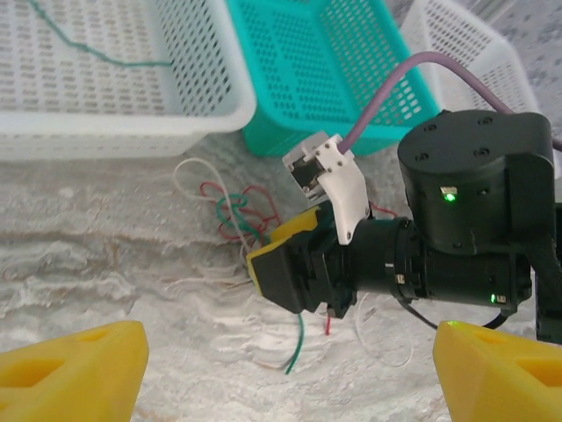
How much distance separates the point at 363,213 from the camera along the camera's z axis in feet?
0.88

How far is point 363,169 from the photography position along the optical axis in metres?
0.48

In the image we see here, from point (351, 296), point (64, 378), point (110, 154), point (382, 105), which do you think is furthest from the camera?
point (382, 105)

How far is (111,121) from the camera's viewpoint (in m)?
0.22

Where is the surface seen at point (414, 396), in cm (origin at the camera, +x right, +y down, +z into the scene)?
(13.8, 19.8, 36.7)

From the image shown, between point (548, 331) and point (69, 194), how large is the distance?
1.164 ft

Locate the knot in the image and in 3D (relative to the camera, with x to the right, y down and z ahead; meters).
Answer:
(235, 211), at (-0.052, 0.000, 0.362)

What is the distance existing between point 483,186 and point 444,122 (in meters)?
0.05

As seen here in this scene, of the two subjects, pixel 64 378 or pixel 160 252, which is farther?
pixel 160 252

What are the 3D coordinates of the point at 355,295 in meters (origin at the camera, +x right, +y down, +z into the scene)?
(0.054, 0.065, 0.267)

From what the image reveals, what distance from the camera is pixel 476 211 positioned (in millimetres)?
170

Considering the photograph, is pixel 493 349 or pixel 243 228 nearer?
pixel 493 349

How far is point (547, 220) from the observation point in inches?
6.53

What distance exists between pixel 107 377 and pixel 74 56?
371mm

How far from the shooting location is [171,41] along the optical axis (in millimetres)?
380

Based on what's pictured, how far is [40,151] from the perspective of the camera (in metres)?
0.27

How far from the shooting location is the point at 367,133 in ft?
1.14

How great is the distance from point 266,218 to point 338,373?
17.2cm
